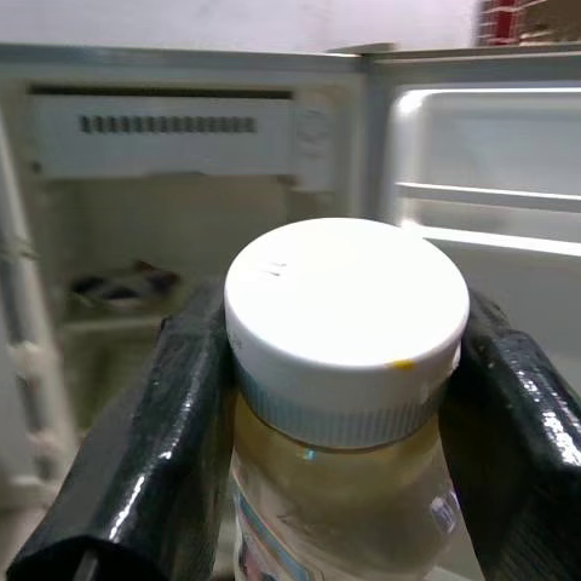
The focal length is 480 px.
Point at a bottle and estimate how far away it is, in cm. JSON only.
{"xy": [349, 309], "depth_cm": 6.9}
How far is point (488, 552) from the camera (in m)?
0.072
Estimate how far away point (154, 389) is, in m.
0.062
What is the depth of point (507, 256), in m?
0.425
